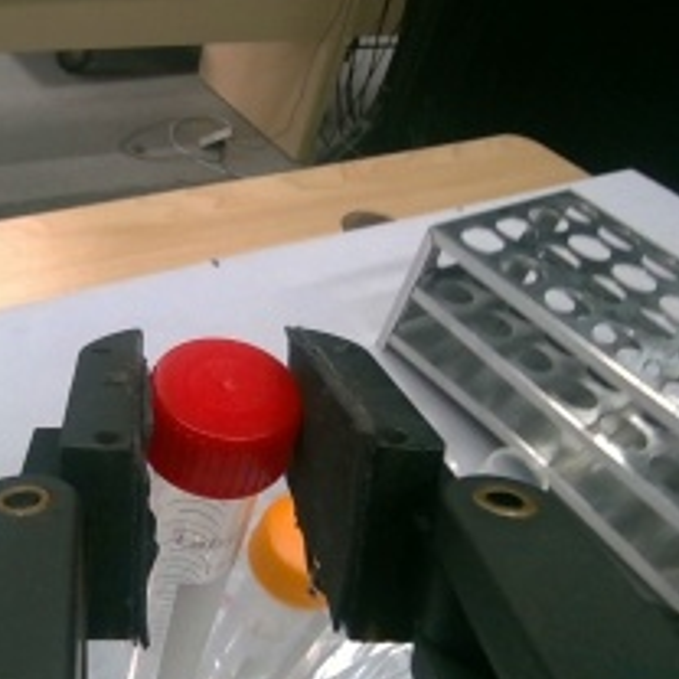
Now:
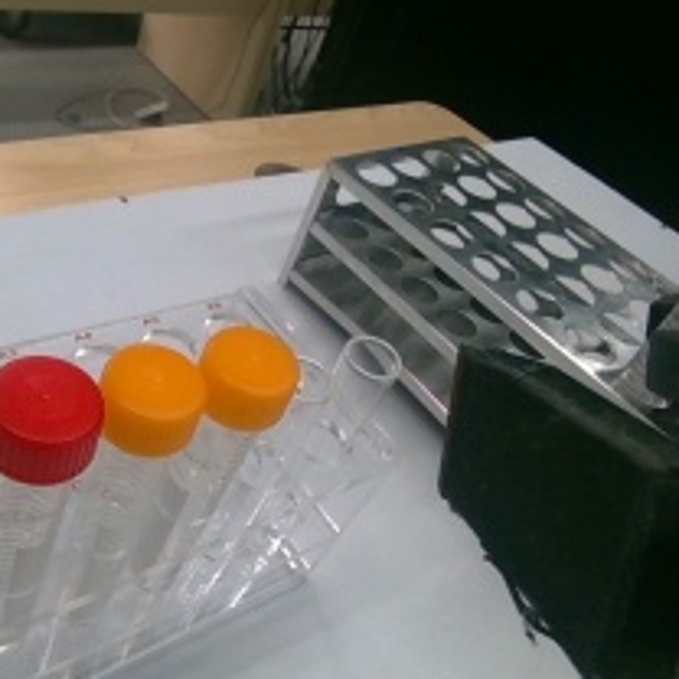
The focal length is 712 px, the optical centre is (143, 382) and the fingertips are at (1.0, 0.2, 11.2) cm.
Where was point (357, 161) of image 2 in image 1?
[462, 227]
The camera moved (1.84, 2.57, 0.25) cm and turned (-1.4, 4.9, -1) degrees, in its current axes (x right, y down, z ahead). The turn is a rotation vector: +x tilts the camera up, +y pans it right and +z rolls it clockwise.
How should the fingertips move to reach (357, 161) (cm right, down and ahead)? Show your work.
In image 1: (462, 227)
Lens distortion: small
Without the rotation = (462, 227) rotated by (1.4, -4.9, 1) degrees = (396, 219)
Parallax in y = 219 - 161 = 58 px
Pixels from centre = 219 - 382 = -163 px
Depth = (focal length * move down - pixels from centre * move ahead) / parallax = (712 * 2.57 - (-163) * 0.25) / 58 = (1829.84 - (-40.75)) / 58 = 1870.59 / 58 = 32.3 cm
Right of the camera = (x - centre x) * depth / focal length = (357 - 143) * 32.3 / 712 = 9.7 cm
Down from the camera = (y - centre y) * depth / focal length = (161 - 382) * 32.3 / 712 = -10.0 cm
Offset = (right, down, depth) - fingertips = (9.7, -10.0, 32.3) - (1.0, 0.2, 11.2) = (8.7, -10.2, 21.1) cm
Between the fingers? no
